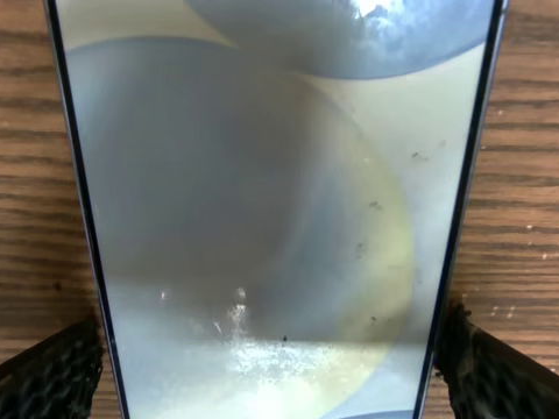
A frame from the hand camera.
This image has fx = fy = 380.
how far should the hand go to the side and up or down to be in front of the phone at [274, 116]
0.2 inches to the right, 2.2 inches up.

